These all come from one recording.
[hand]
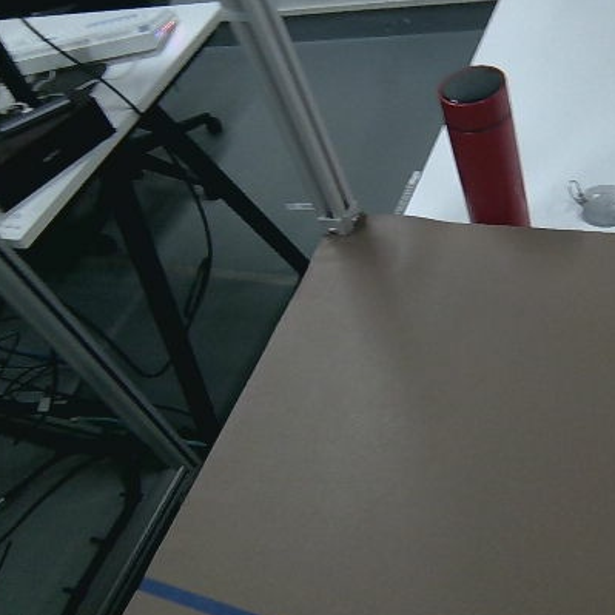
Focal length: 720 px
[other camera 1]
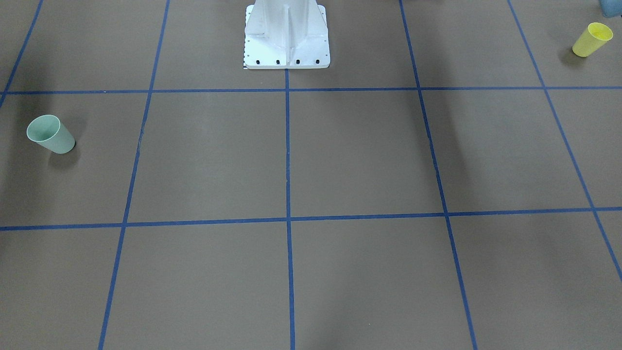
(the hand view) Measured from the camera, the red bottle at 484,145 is 65 cm away.
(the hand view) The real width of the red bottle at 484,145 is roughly 6 cm.
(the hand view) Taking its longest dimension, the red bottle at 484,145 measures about 16 cm.
